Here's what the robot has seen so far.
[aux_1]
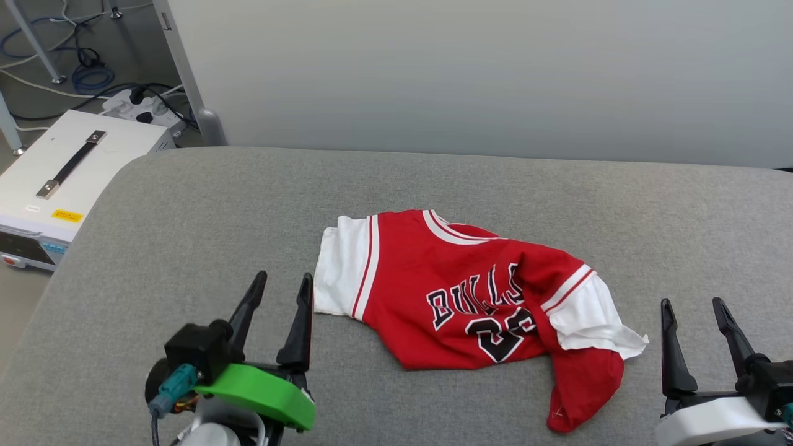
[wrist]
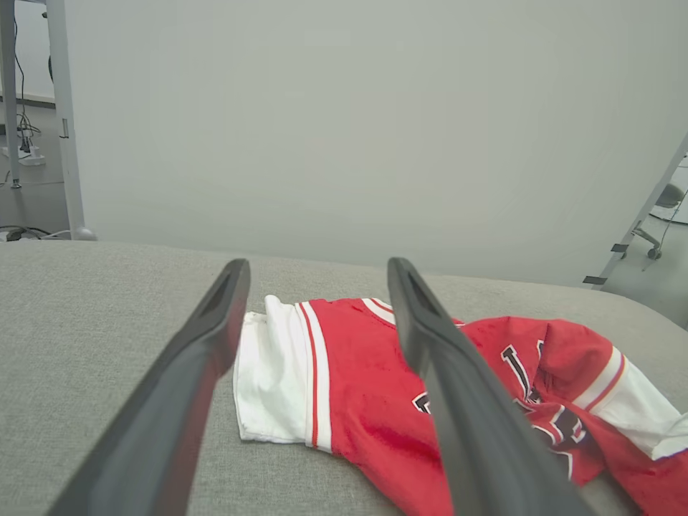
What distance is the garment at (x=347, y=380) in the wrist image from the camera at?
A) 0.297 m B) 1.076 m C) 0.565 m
A
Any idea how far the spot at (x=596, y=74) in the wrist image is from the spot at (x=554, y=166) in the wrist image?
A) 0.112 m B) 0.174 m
B
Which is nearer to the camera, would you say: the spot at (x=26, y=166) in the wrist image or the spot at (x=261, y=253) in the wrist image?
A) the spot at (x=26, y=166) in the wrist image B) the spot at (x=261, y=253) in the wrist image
B
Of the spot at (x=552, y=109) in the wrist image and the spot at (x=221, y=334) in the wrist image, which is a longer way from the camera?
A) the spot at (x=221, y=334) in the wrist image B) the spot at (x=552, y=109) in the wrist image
B
